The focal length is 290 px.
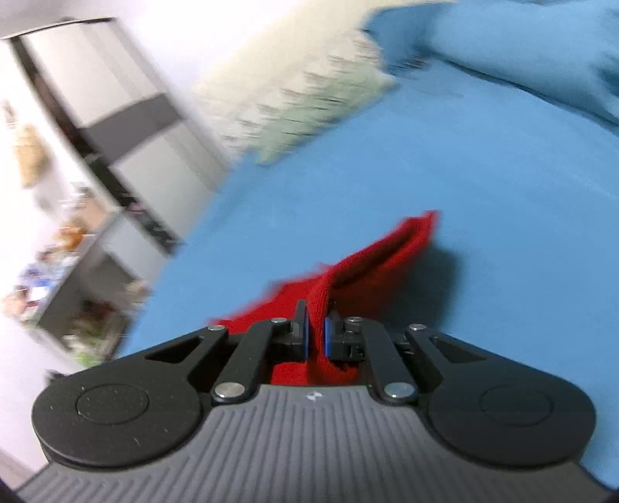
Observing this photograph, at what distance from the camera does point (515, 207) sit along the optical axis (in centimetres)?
28.8

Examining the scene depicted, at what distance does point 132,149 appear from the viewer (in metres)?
1.23

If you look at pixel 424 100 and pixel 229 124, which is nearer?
pixel 424 100

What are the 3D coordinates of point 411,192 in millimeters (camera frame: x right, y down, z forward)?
(161, -87, 450)

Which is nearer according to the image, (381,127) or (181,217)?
(381,127)

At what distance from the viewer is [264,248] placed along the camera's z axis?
631 millimetres

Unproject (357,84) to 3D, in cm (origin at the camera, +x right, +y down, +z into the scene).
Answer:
(18.0, -65.3, 103.1)

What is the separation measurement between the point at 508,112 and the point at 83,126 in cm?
160.7

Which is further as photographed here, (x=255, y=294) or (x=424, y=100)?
(x=424, y=100)

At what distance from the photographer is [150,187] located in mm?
1299

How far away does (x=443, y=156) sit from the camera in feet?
1.53

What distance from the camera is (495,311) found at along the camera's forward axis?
224 millimetres

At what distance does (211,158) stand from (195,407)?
2010 millimetres

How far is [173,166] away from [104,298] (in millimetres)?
847

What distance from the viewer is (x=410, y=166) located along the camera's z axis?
1.683ft

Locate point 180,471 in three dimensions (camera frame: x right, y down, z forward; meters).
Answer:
(-0.023, 0.039, 0.034)

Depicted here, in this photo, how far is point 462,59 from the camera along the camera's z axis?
2.025 feet

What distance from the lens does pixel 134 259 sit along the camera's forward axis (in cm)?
103.1

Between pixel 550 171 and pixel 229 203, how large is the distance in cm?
105.1

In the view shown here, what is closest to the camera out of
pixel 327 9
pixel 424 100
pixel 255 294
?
pixel 255 294

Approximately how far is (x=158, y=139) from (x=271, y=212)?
1.16 metres

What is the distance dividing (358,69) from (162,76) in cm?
134.9

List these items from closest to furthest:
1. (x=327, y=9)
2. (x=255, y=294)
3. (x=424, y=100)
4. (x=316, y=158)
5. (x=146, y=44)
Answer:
1. (x=255, y=294)
2. (x=424, y=100)
3. (x=316, y=158)
4. (x=327, y=9)
5. (x=146, y=44)
